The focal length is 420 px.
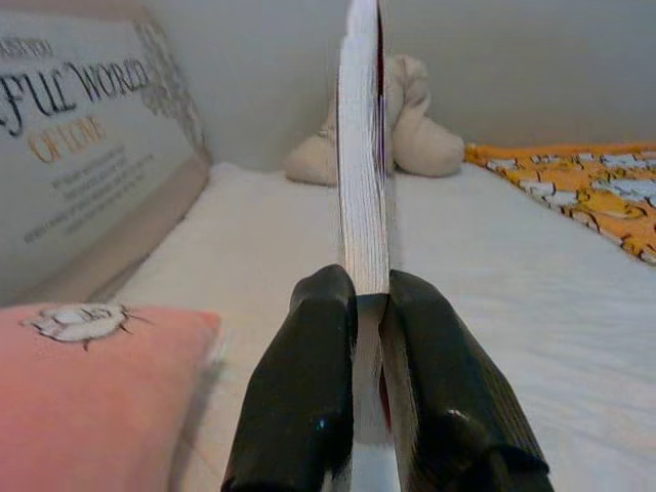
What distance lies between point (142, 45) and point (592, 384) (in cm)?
100.6

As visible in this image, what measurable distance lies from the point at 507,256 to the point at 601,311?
169mm

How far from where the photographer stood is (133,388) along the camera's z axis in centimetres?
27.6

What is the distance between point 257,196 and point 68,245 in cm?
45.7

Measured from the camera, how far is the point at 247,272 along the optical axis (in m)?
0.65

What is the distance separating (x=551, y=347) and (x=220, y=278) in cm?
45.3

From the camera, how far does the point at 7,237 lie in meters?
0.46

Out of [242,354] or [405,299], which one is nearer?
[405,299]

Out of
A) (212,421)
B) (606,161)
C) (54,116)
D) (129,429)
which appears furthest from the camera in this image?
(606,161)

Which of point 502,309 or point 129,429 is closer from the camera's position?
point 129,429

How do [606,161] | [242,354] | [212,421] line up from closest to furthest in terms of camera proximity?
[212,421]
[242,354]
[606,161]

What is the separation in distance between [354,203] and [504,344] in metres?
0.44

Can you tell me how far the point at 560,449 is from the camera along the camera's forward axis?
0.35 metres

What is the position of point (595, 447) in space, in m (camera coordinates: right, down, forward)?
(0.225, 0.170, 0.354)

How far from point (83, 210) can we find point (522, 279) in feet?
2.11

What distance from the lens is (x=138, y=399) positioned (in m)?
0.27

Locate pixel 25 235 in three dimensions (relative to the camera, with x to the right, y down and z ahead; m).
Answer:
(-0.358, -0.015, 0.482)

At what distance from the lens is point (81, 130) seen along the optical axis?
617 millimetres

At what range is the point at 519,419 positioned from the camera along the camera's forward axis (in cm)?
6.3

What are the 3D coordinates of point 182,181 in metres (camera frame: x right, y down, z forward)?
(-0.330, -0.146, 0.917)

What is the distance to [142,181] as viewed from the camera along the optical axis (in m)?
0.76

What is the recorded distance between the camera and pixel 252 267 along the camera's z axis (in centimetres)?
65.9

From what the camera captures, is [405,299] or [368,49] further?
[368,49]
